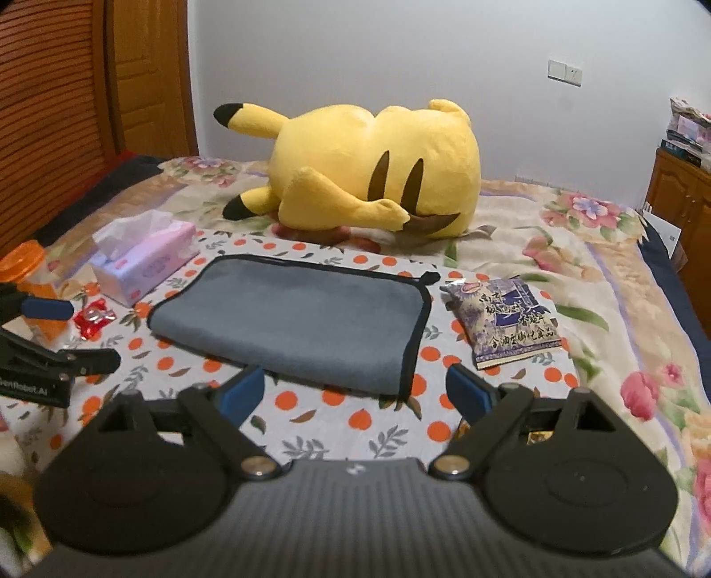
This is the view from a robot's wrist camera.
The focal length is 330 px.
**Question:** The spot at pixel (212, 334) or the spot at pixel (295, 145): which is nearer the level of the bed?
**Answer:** the spot at pixel (212, 334)

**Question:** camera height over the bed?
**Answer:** approx. 24.9 cm

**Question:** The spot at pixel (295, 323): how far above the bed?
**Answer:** approx. 1.5 cm

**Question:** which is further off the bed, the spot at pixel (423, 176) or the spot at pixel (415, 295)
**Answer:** the spot at pixel (423, 176)

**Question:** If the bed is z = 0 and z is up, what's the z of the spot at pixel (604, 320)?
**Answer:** approx. 0.0 cm

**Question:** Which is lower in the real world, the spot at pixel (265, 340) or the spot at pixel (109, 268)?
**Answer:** the spot at pixel (265, 340)

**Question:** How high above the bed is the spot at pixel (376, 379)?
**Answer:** approx. 2.2 cm

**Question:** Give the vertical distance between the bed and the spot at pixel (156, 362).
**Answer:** approx. 0.0 cm

